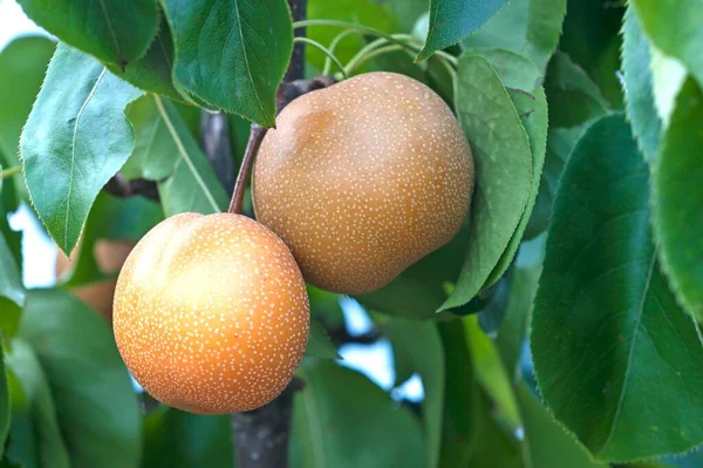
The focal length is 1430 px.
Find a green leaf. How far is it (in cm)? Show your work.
Pixel: (490, 173)
Endpoints: (466, 302), (490, 65)
Size in the image = √((490 - 466)² + (302 - 65)²) = 238 px
Actual size ≈ 8.9 cm
Depth = focal length · actual size / size in the image = 1430 · 8.9 / 238 = 53.5 cm
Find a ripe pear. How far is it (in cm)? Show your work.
Pixel: (363, 181)
Endpoints: (288, 246), (448, 108)
Size in the image = √((448 - 288)² + (246 - 108)²) = 211 px
Actual size ≈ 7.7 cm
Depth = focal length · actual size / size in the image = 1430 · 7.7 / 211 = 52.2 cm
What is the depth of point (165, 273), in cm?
49.0
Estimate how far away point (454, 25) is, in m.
0.493
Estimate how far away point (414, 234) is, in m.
0.527
